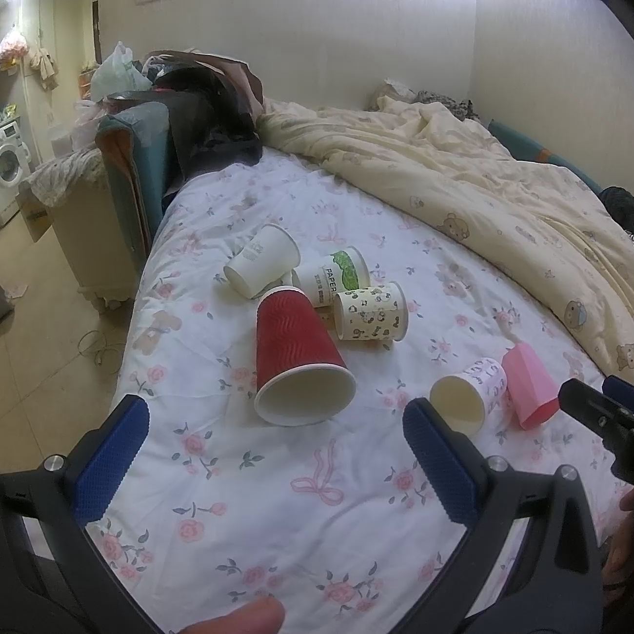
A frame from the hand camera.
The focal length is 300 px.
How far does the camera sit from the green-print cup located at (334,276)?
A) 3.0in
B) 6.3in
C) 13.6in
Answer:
C)
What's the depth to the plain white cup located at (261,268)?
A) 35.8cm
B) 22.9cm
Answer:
A)
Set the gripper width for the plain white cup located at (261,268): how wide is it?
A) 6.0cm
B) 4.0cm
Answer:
A)
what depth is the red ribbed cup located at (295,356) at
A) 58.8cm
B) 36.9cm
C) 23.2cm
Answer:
C)
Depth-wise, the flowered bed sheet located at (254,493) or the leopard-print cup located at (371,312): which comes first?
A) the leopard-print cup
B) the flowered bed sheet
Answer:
B)
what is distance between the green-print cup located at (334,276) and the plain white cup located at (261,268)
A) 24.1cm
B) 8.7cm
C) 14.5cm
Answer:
B)
